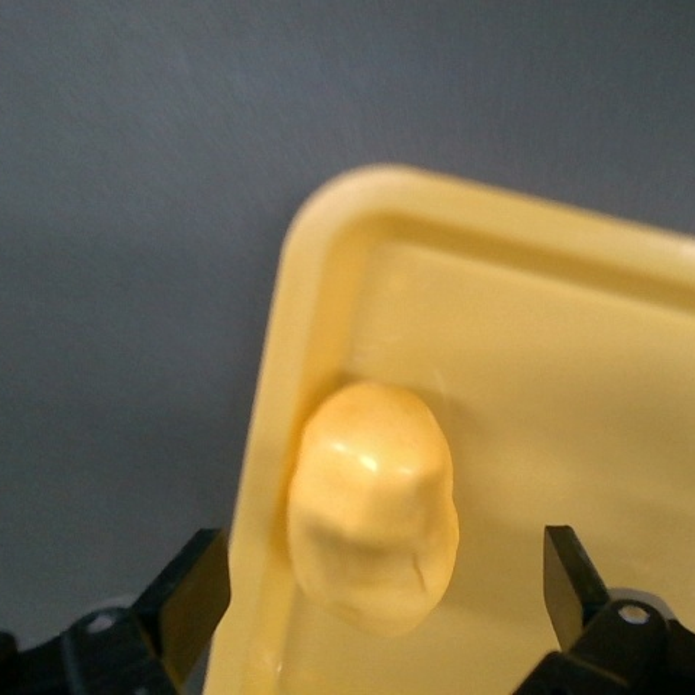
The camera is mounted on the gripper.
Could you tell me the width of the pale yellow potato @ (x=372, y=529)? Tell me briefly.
I'd put it at 0.060 m.
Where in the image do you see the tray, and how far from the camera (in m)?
(x=650, y=435), 0.220 m
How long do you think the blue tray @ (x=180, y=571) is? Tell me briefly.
The camera can't see the blue tray from here.
